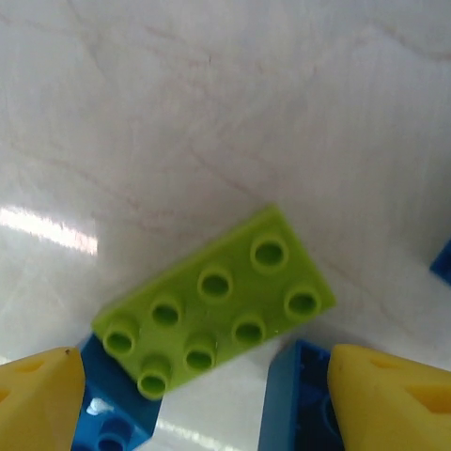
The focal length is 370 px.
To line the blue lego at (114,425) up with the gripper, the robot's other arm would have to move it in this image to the right.
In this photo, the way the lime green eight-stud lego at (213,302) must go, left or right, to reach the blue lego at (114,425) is left.
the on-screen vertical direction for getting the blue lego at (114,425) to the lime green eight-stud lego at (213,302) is up
